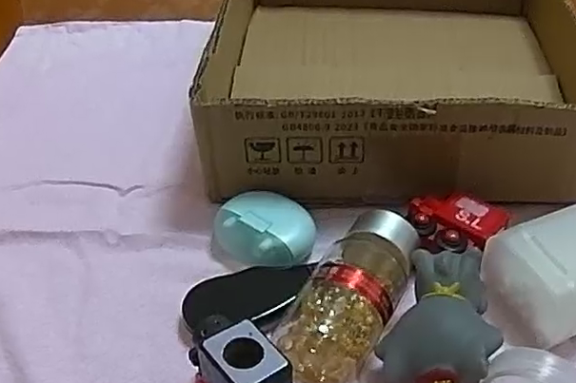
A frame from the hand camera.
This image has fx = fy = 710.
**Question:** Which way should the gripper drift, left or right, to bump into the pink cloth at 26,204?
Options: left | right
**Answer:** left

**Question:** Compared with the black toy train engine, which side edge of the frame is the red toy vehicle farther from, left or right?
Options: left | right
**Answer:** left

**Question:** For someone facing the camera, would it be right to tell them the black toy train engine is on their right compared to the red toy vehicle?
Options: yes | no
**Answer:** yes

